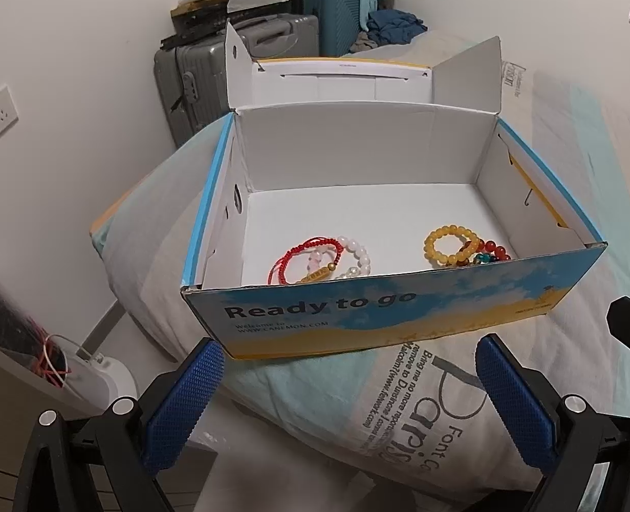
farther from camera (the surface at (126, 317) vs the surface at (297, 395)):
The surface at (126, 317).
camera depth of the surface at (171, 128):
804 mm.
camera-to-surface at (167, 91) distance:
693 mm.
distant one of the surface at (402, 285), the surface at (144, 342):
The surface at (144, 342).
